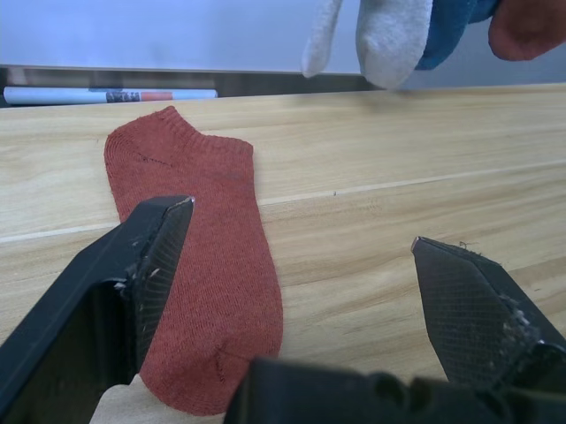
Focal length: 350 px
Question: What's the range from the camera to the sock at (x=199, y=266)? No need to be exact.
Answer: 20 centimeters

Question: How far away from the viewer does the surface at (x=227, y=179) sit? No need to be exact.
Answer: 24 centimeters

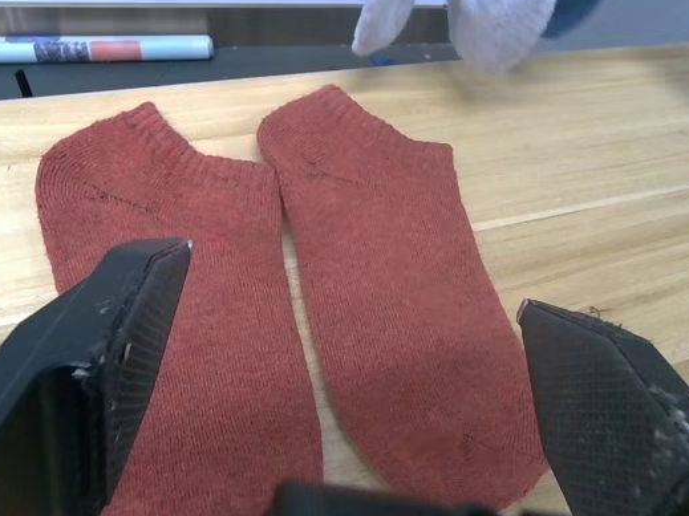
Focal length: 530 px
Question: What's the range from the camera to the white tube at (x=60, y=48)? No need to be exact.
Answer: 95 centimeters

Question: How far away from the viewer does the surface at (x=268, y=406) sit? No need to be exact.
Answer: 18 centimeters

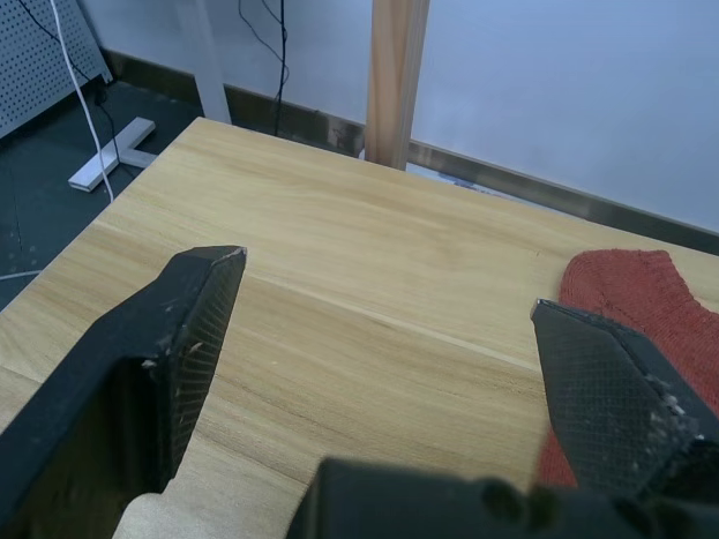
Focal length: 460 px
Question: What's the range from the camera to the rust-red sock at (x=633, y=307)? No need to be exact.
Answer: 21 centimeters

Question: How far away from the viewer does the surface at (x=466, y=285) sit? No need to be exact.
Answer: 25 centimeters

